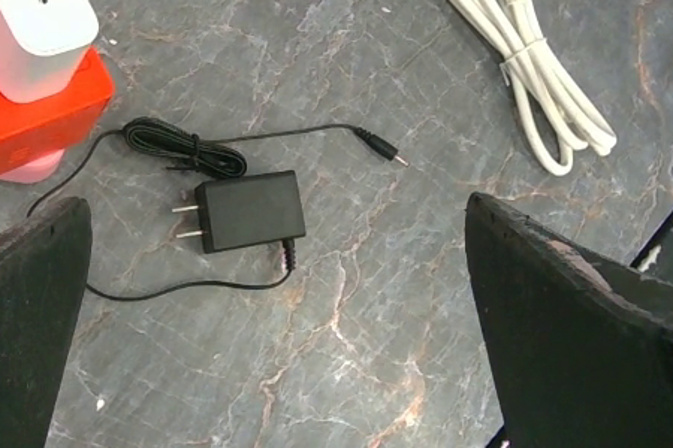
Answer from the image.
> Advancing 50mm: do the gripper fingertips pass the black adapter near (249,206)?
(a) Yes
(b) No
(b) No
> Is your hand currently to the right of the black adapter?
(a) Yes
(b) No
(a) Yes
